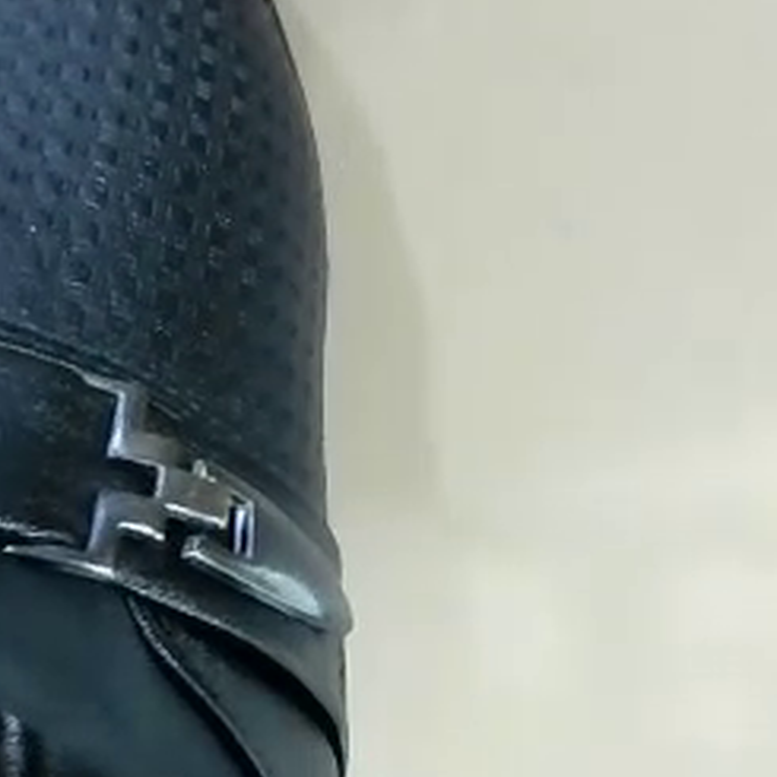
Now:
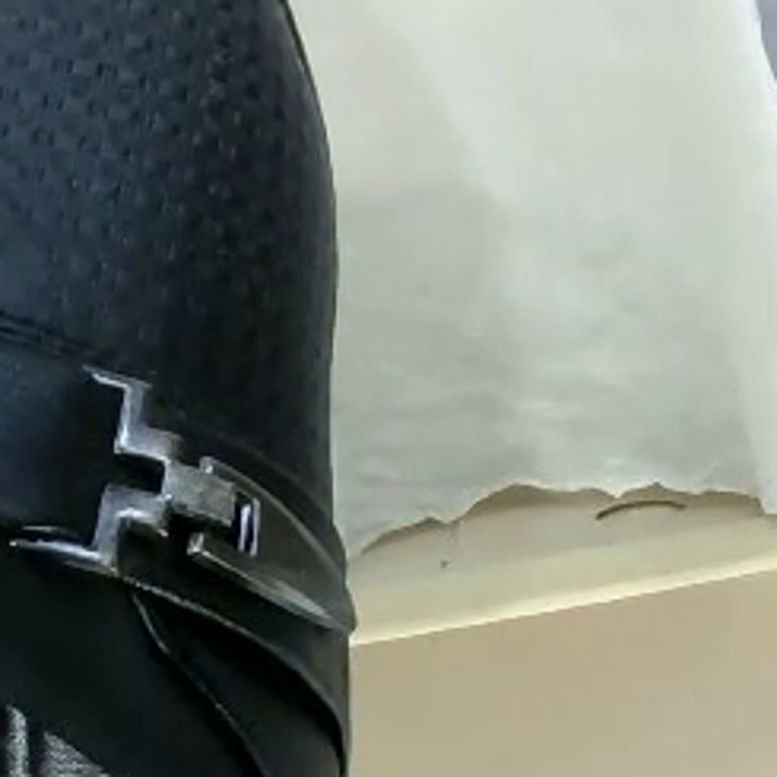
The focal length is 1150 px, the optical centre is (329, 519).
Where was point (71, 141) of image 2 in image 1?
moved
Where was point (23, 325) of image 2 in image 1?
on the gripper
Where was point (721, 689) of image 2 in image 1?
out of view
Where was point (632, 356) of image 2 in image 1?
out of view
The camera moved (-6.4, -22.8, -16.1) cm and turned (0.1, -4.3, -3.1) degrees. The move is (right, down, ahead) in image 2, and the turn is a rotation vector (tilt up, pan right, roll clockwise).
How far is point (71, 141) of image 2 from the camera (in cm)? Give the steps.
In image 1: it moved, so can't triangulate
Estimated depth ≈ 11.4 cm
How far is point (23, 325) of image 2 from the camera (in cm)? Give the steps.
In image 1: it moves with the camera, so can't triangulate
Estimated depth ≈ 10.5 cm
